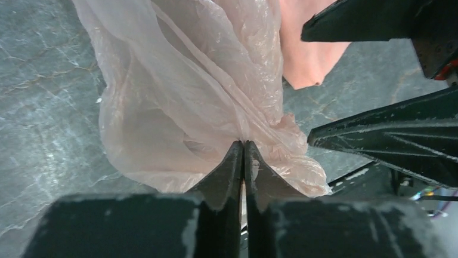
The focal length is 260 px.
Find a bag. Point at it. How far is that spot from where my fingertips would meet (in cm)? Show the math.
Where the fingertips would meet: at (243, 147), depth ≈ 14.9 cm
Bag: at (182, 26), depth ≈ 15.7 cm
Ahead = object depth - fingertip depth = 15.7 - 14.9 = 0.8 cm
Right of the fingertips ≈ -3.8 cm
Down from the fingertips ≈ -7.3 cm
Total distance = sqrt(ahead^2 + right^2 + down^2) = sqrt(0.8^2 + (-3.8)^2 + (-7.3)^2) = 8.3 cm
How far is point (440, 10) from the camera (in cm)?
15.5
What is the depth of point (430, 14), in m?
0.163
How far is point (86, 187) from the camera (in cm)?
20.9
